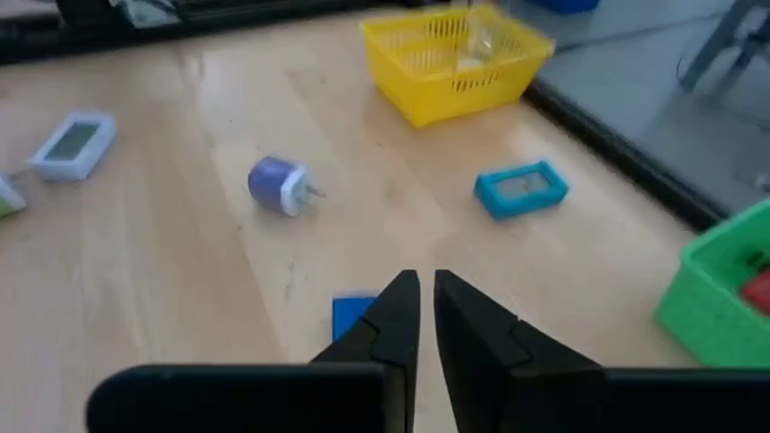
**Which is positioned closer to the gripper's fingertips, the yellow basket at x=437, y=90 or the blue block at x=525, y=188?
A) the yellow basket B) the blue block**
B) the blue block

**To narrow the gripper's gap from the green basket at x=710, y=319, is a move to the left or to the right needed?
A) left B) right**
B) right

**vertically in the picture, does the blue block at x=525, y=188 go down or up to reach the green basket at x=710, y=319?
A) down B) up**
A) down

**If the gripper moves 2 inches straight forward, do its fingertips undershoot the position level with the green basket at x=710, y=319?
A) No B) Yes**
B) Yes

